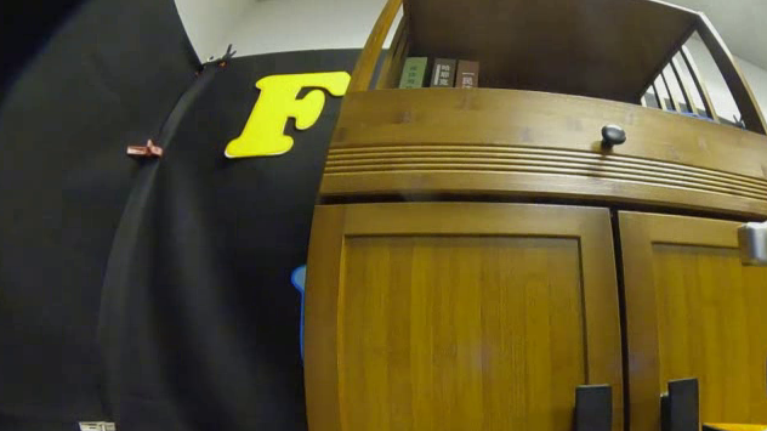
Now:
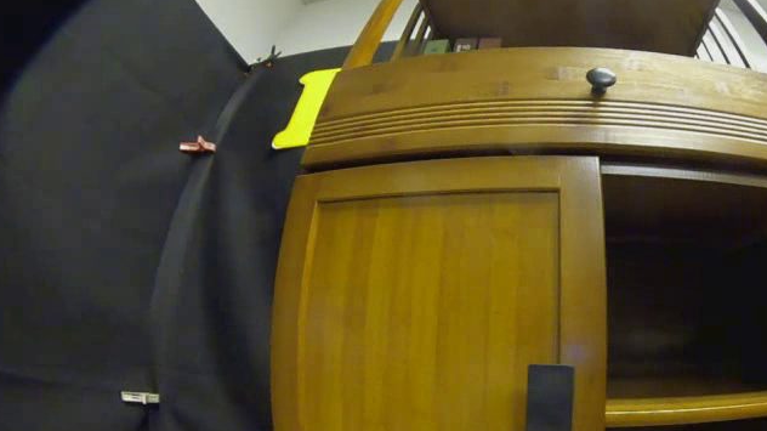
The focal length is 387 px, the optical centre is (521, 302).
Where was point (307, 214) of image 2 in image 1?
[335, 247]
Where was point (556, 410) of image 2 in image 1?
[599, 423]
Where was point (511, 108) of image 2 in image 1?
[534, 156]
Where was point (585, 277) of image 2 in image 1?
[604, 313]
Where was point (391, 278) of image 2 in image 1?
[433, 315]
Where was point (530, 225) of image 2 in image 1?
[557, 269]
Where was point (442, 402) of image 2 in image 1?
[489, 425]
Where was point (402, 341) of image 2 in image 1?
[448, 374]
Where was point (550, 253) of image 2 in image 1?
[575, 293]
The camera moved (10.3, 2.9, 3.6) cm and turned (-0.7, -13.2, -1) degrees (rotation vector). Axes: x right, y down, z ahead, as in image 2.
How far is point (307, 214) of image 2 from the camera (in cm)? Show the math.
Same point in image 1: (335, 247)
Lens distortion: too large to triangulate
Estimated depth ~ 30.2 cm
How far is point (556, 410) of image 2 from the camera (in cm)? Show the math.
Same point in image 1: (599, 423)
Lens distortion: too large to triangulate
Estimated depth ~ 24.0 cm
